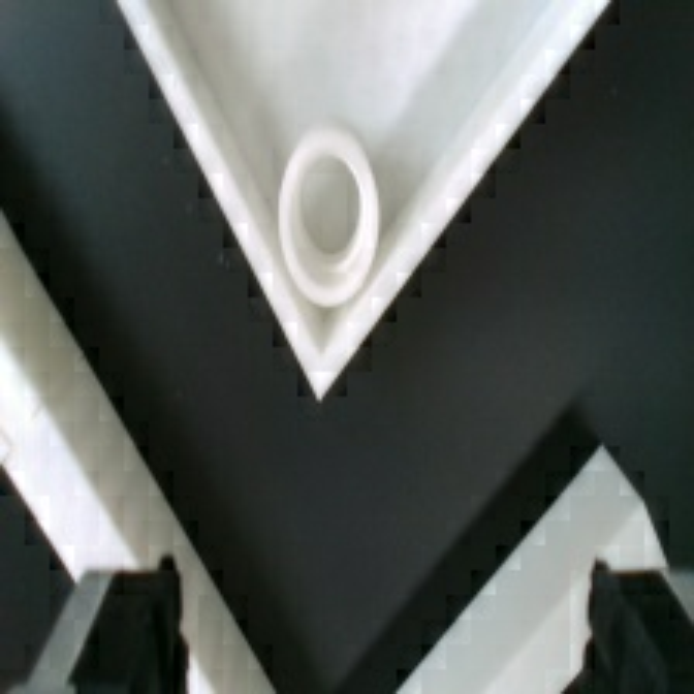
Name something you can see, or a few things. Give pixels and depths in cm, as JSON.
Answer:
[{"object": "round socket", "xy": [329, 212], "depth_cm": 18.3}, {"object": "large white slab", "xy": [466, 94], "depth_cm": 17.7}]

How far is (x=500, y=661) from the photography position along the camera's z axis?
7.37 inches

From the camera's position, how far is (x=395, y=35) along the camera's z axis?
6.82 inches

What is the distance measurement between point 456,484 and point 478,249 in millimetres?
56

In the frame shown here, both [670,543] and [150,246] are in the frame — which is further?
[670,543]

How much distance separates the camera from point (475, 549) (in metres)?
0.209

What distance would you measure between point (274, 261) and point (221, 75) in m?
0.046

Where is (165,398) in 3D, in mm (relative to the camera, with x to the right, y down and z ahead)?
(-73, 13, 193)

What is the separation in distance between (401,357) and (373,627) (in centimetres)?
7.0

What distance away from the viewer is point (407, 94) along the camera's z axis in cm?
17.7

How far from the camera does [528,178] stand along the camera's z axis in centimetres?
18.5

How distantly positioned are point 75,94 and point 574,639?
0.215 metres

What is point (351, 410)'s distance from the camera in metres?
0.197

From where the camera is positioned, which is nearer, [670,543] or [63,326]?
[63,326]

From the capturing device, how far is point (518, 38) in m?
0.174

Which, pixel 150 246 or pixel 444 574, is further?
pixel 444 574

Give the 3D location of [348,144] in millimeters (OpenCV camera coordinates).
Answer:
(-1, -35, 156)

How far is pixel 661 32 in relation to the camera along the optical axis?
0.594 feet
